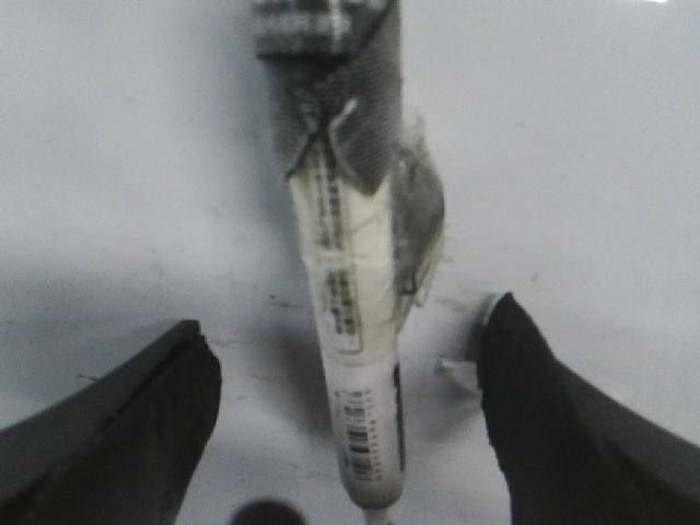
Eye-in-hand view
Looking through the camera, the marker at pixel <357, 361> is about 4.3 in away.
Looking through the camera, the surface at <448, 213> is about 4.9 in away.
Looking through the camera, the surface at <310, 26> is about 3.2 in away.
Looking through the camera, the surface at <471, 233> is about 5.0 in away.
